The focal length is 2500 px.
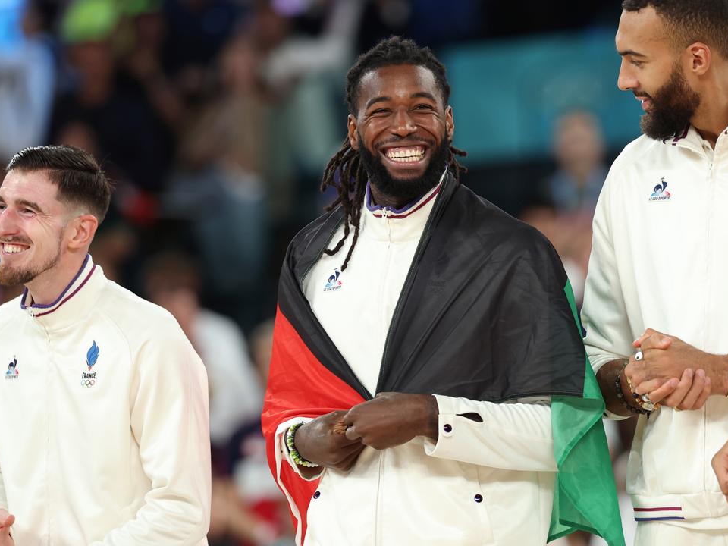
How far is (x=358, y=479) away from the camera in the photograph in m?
7.11

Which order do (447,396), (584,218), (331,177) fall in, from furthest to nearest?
(584,218)
(331,177)
(447,396)

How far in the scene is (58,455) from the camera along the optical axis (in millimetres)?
7654

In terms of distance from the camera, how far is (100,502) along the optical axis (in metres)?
7.53

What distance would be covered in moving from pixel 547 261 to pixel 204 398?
129 cm

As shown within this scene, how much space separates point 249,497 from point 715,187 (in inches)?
329

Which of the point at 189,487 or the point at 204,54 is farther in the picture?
the point at 204,54

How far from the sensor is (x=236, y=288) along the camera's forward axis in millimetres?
19192

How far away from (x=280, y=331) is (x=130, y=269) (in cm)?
1031

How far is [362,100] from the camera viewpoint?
25.0ft

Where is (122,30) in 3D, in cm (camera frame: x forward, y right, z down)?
(2071, -200, -200)

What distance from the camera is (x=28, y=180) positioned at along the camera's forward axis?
8.05m

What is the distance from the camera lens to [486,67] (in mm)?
17862

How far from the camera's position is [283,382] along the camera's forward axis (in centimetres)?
765

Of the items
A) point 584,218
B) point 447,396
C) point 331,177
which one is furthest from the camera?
point 584,218

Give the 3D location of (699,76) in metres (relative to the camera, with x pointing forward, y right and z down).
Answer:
(7.29, 0.98, -0.58)

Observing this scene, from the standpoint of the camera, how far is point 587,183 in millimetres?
16321

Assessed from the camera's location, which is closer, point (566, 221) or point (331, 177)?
point (331, 177)

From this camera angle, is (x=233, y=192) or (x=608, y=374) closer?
(x=608, y=374)

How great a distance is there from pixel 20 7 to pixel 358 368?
14127 millimetres

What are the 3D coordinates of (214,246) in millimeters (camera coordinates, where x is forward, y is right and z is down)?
(19054, -1140, -199)

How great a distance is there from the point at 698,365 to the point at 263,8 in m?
14.0

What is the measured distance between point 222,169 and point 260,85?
2.82 ft
